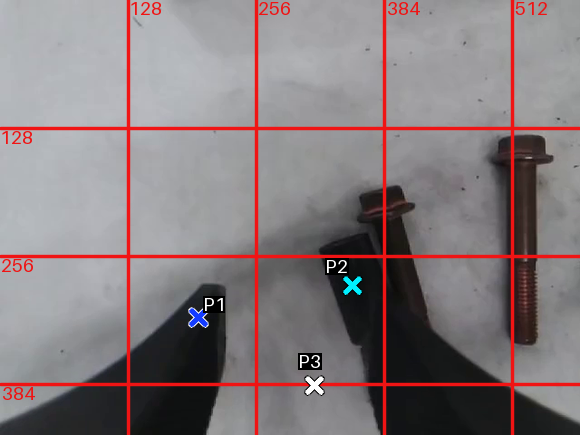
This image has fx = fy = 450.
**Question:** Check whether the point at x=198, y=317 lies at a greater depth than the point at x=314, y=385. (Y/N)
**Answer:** N

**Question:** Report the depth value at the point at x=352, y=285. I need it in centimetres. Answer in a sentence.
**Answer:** The point at x=352, y=285 sits about 14.8 centimeters away.

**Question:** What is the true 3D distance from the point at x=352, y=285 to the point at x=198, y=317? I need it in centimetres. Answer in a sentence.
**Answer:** I get 6.7 centimeters.

